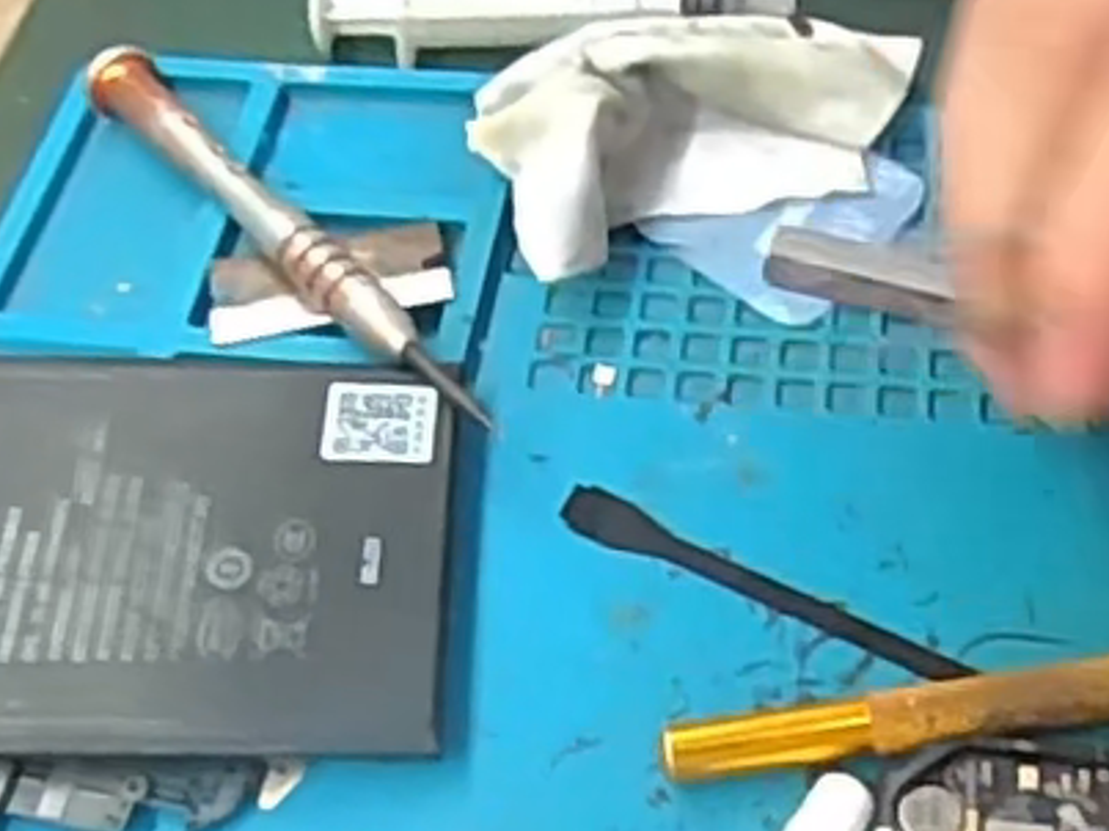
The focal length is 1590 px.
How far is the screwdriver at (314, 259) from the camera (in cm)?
26.8
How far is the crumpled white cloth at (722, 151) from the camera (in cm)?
27.8
